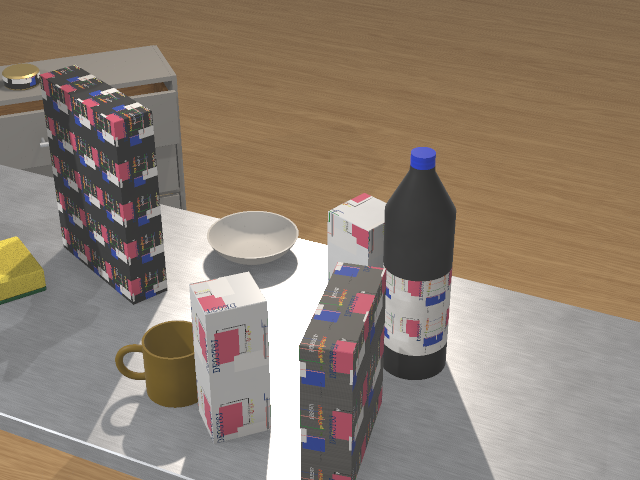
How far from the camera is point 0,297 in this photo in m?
1.614

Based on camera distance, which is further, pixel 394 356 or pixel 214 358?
pixel 394 356

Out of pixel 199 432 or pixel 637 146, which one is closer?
pixel 199 432

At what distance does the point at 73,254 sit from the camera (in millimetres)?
1732

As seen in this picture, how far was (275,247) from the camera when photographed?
174.4 cm

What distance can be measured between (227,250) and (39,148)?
1.006 metres

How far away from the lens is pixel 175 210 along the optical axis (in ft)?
6.072

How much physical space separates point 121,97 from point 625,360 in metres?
0.767

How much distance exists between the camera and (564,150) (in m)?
4.015

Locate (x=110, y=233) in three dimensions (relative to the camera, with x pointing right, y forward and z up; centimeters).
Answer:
(-29.7, 159.6, 0.9)

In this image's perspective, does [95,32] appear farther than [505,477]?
Yes

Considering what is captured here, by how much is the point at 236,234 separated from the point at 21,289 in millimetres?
341

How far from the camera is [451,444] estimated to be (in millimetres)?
1366

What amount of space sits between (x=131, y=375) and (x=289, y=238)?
39.5 centimetres

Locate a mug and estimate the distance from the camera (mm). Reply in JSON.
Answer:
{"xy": [165, 373], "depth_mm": 1398}

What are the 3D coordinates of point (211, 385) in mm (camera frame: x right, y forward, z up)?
(-127, 1320, -171)

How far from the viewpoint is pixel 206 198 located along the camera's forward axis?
12.216ft

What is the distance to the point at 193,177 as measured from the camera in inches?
151.50
